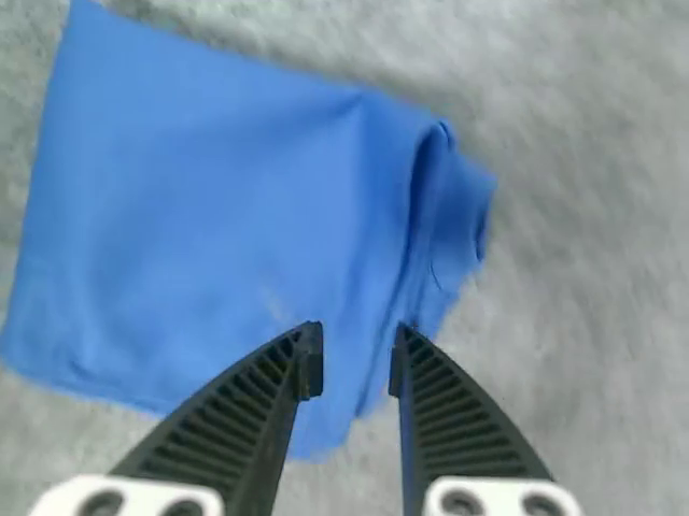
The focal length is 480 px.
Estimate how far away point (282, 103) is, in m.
0.192
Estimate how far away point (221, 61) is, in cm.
19.0
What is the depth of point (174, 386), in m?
0.211
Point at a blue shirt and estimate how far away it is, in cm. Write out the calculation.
Location: (216, 215)
Opposite edges: (31, 182), (448, 306)
Span in the image = sqrt((448 - 31)^2 + (306 - 182)^2) = 435 px
True span: about 17.9 cm
Depth = focal length * true span / span in the image = 480 * 17.9 / 435 = 19.8 cm
